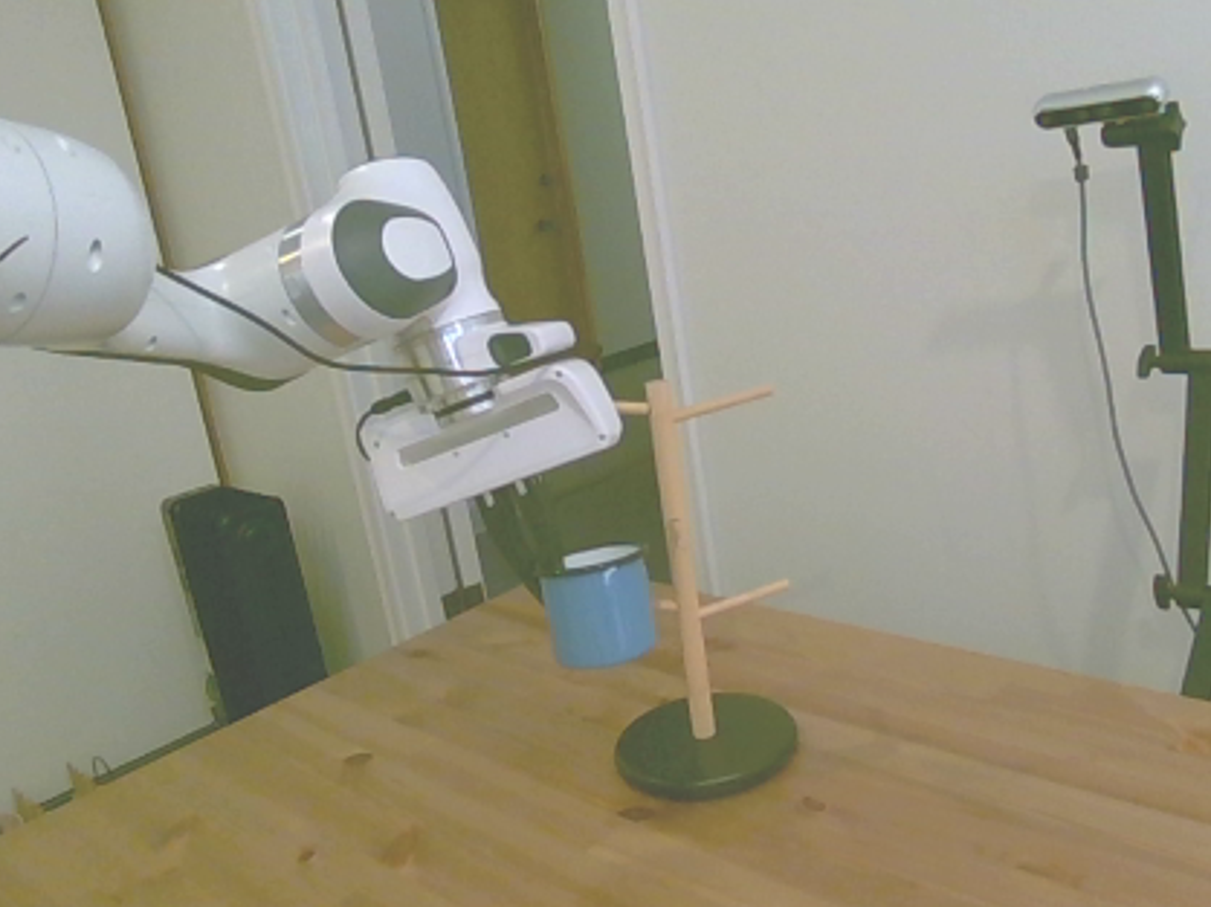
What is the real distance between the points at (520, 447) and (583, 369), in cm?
7.7
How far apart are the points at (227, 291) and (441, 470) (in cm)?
20.0
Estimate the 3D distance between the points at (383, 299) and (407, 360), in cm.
10.1
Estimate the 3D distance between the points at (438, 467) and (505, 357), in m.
0.11
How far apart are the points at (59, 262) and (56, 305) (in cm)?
2.3
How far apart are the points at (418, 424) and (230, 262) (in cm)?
17.6
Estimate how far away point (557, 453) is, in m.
0.85
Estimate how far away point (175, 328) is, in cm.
72.9
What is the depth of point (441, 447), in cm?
87.6
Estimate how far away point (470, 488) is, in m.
0.87
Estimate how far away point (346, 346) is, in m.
0.78
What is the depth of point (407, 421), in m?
0.88
